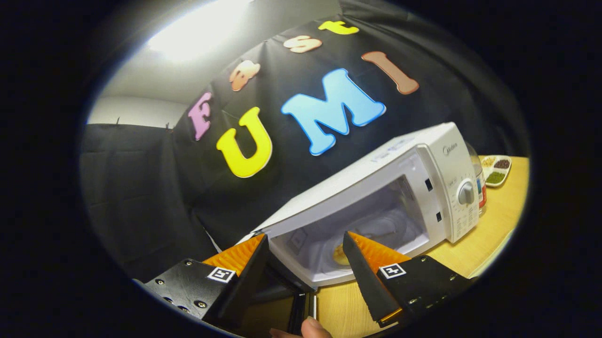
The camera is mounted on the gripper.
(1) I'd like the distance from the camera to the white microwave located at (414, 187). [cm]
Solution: 17 cm
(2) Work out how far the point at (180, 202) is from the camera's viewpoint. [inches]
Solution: 27 in
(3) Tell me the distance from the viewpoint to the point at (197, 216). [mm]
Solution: 745 mm
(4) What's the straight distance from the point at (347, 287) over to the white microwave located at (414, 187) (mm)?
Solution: 274 mm
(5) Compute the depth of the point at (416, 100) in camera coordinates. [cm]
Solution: 42 cm
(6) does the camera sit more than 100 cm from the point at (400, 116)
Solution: no
